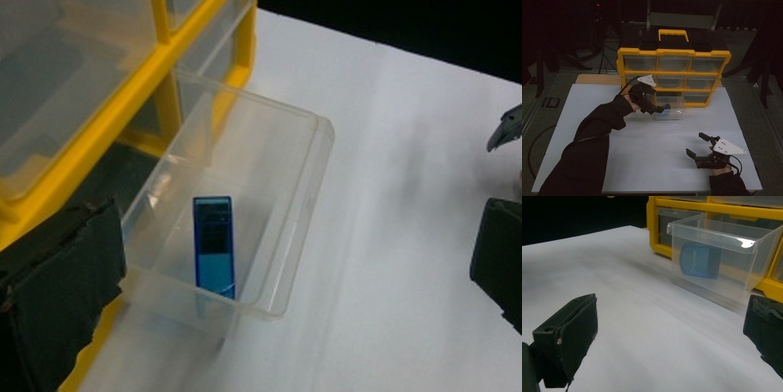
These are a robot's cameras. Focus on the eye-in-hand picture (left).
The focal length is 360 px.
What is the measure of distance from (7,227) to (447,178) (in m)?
0.326

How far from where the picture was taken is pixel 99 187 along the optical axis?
0.841ft

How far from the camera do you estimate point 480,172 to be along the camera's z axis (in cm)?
32.7

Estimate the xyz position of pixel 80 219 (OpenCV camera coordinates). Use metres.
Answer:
(-0.038, 0.005, 0.075)

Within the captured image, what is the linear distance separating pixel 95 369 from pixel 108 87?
165mm

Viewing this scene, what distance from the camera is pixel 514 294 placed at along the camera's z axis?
0.077 metres

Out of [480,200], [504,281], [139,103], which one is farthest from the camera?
[480,200]

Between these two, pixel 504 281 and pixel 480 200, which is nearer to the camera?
pixel 504 281

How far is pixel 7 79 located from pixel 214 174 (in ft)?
0.589

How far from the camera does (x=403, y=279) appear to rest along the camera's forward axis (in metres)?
0.263

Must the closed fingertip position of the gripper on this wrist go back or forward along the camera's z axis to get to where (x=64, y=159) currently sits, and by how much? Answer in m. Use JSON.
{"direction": "forward", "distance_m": 0.036}

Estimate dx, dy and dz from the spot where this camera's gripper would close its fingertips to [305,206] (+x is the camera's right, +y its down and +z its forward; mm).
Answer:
(11, -3, 56)

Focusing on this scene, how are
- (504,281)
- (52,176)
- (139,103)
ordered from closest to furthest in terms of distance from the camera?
(504,281), (52,176), (139,103)

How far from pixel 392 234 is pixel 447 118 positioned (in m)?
0.163

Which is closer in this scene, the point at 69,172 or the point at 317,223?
the point at 69,172

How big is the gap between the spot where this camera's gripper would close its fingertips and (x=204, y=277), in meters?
0.096

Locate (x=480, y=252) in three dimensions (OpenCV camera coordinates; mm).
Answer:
(54, 14, 86)

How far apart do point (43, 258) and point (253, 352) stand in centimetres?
19.1

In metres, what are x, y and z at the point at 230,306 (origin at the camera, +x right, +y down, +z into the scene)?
(-0.012, 0.044, 0.142)

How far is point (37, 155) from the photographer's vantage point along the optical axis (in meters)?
0.135

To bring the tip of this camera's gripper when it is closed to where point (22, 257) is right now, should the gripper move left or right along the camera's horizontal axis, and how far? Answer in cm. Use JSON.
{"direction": "left", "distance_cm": 5.2}

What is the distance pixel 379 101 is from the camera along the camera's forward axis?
369 mm

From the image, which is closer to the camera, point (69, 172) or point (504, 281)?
point (504, 281)

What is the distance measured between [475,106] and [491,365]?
0.264 meters

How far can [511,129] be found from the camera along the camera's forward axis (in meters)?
0.219

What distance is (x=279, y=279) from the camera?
0.148 meters

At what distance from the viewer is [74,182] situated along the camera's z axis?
152 millimetres
